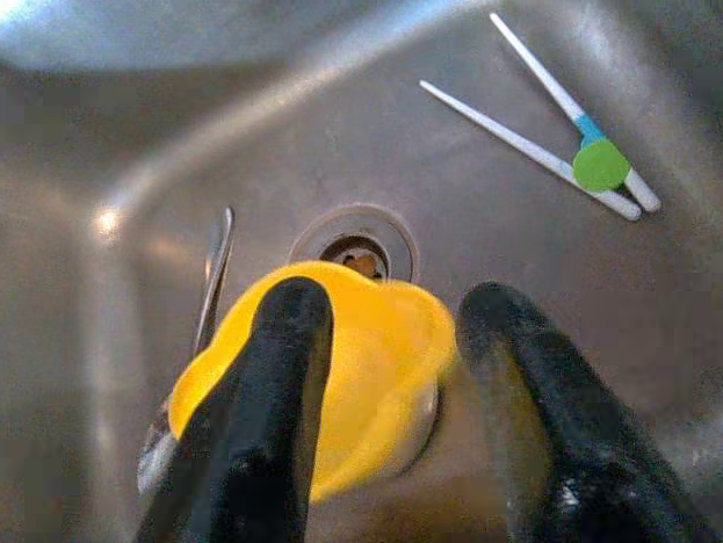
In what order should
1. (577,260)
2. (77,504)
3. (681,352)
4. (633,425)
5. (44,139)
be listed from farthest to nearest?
(44,139)
(77,504)
(577,260)
(681,352)
(633,425)

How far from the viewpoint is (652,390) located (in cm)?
20.6

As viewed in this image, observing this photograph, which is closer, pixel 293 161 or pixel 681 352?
pixel 681 352

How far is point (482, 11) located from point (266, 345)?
0.284 metres

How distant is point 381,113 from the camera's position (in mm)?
303

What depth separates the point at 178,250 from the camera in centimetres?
34.7

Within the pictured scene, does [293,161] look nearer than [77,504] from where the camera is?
No

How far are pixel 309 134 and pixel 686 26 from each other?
215 mm

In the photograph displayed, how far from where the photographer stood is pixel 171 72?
0.966 ft

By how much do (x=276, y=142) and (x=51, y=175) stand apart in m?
0.148

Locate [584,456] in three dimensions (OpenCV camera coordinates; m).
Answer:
(0.028, 0.023, 0.058)

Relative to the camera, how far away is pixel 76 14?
0.804ft

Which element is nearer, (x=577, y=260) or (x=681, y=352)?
(x=681, y=352)

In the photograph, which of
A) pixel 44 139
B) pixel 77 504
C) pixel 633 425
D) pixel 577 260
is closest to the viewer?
pixel 633 425

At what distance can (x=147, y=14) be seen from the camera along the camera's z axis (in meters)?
0.255

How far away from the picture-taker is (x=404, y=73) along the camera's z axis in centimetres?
30.1

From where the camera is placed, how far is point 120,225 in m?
0.339

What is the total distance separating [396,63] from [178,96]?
14.7 centimetres

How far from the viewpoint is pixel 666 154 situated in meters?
0.221

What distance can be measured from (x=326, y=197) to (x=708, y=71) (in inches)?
8.21

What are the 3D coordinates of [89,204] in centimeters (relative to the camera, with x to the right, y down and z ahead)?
(-19.0, -4.7, 32.3)

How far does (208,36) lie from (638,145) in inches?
9.80

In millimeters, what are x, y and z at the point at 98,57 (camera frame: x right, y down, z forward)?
(-154, -125, 270)
